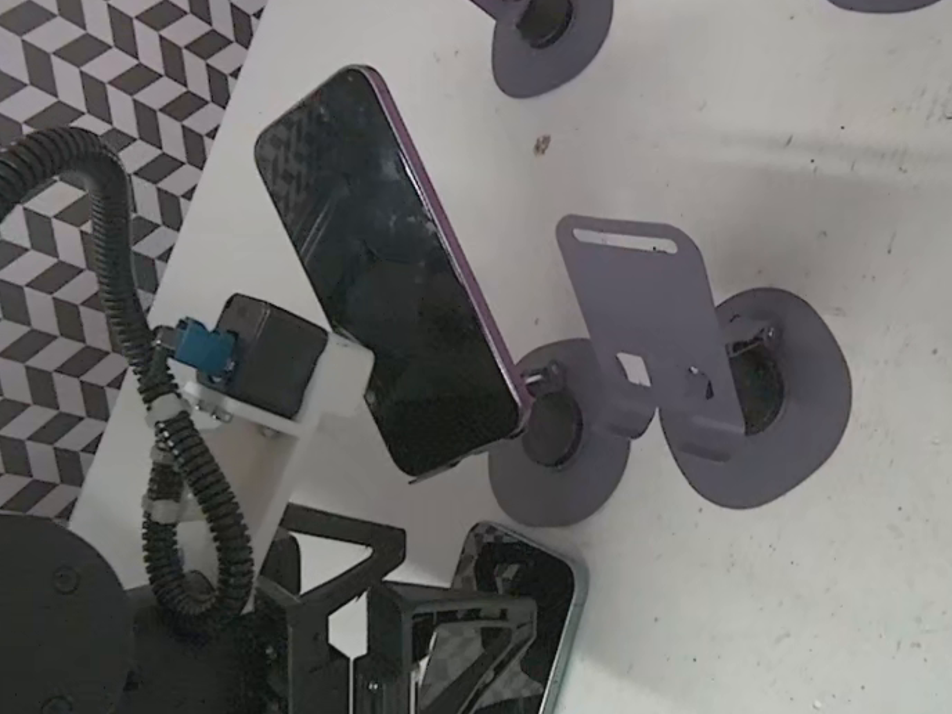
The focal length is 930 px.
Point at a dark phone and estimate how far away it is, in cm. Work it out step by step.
Location: (354, 201)
Edges: (307, 97), (472, 452)
Size in the image = √((472 − 307)² + (452 − 97)²) = 391 px
True size ≈ 14.6 cm
Depth = focal length × true size ÷ size in the image = 930 × 14.6 ÷ 391 = 34.7 cm
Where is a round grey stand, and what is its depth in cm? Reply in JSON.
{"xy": [540, 44], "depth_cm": 49.8}
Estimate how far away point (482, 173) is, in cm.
49.7
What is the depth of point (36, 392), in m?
0.671
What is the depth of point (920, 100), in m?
0.368
